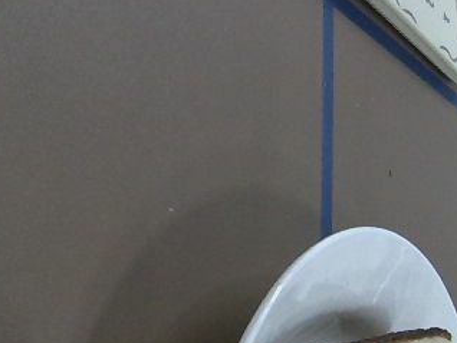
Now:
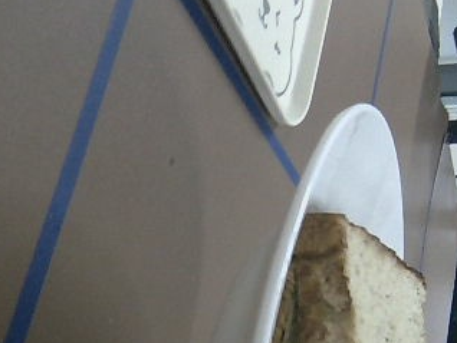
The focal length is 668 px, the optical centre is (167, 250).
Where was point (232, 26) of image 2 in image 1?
[411, 31]
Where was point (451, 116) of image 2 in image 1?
out of view
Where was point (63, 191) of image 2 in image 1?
hidden
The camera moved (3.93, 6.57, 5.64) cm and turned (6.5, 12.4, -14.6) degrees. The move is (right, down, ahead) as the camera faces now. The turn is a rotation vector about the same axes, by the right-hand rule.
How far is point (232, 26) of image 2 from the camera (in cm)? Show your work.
Same point in image 1: (411, 31)
Lens distortion: small
With the camera's turn undone = (411, 31) rotated by (-6.5, -12.4, 14.6) degrees = (288, 167)
Shift in y = 167 - 26 = 141 px
Pixels from centre = 167 - 250 = -83 px
Depth = (focal length · move down - pixels from centre · move ahead) / shift = (668 · 6.57 - (-83) · 5.64) / 141 = (4388.76 - (-468.12)) / 141 = 4856.88 / 141 = 34.4 cm
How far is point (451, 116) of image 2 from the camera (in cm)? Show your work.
Same point in image 1: out of view, so can't triangulate
Depth ≈ 111.3 cm
